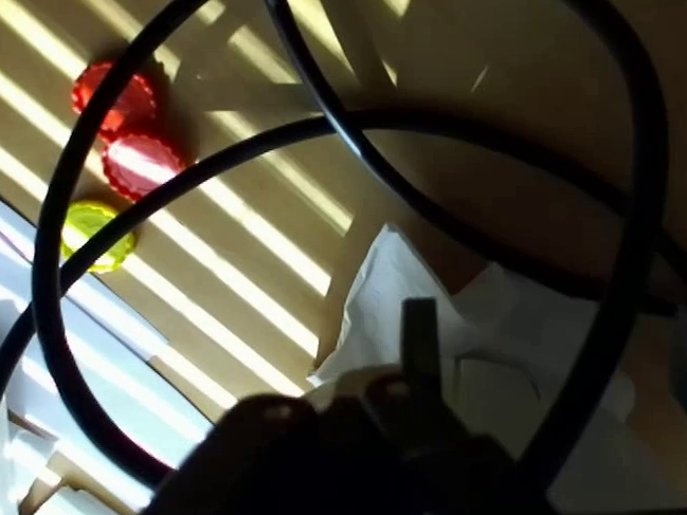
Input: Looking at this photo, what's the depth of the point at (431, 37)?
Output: 27.8 cm
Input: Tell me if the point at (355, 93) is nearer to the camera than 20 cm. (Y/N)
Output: N
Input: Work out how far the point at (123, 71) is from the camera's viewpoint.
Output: 29.1 cm
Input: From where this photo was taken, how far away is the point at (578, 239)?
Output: 30.5 cm
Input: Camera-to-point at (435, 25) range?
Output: 27.6 cm
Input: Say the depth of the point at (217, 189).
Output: 31.9 cm
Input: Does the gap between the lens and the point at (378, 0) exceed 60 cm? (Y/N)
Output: N
